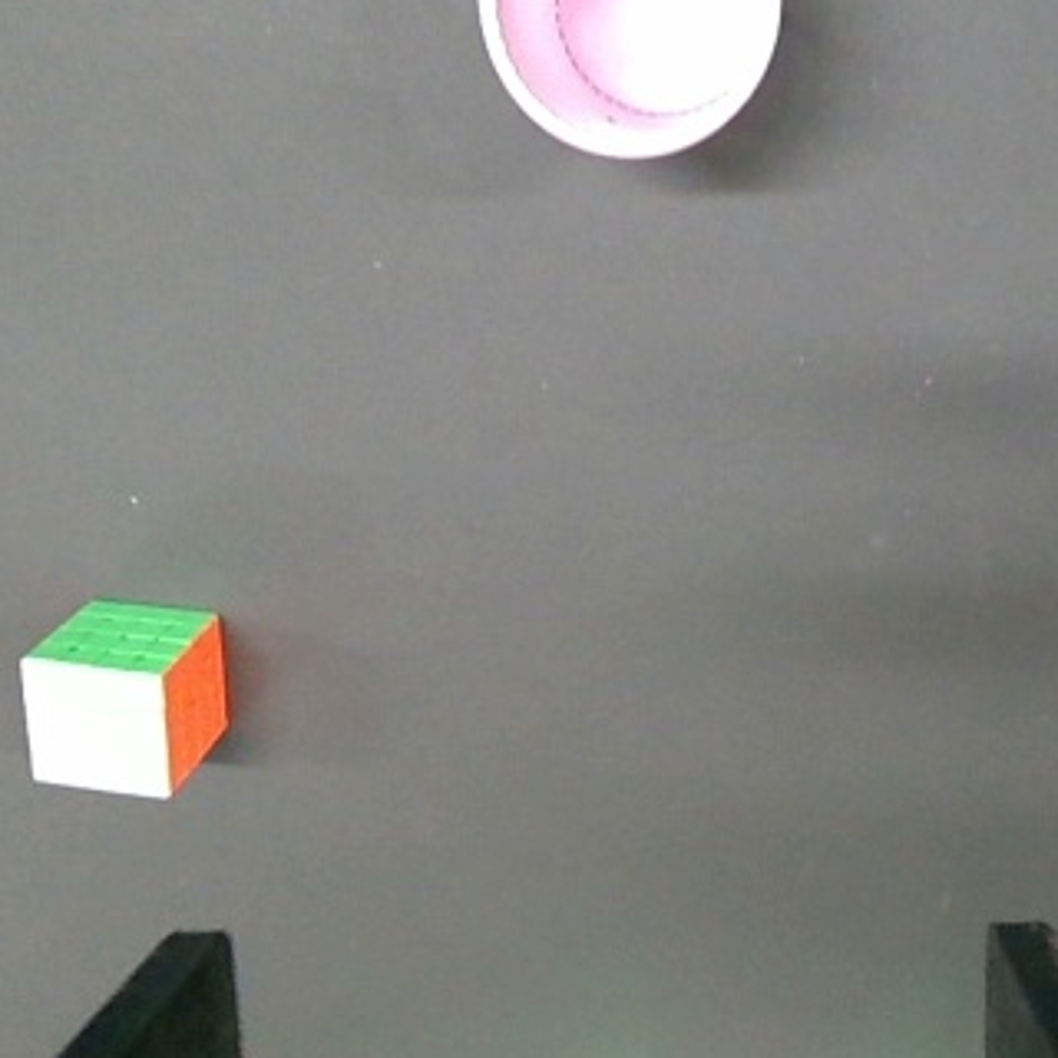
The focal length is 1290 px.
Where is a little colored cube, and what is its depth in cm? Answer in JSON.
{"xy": [123, 699], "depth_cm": 53.7}
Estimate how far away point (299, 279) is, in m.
0.52
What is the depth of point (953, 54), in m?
0.46
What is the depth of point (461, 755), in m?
0.59
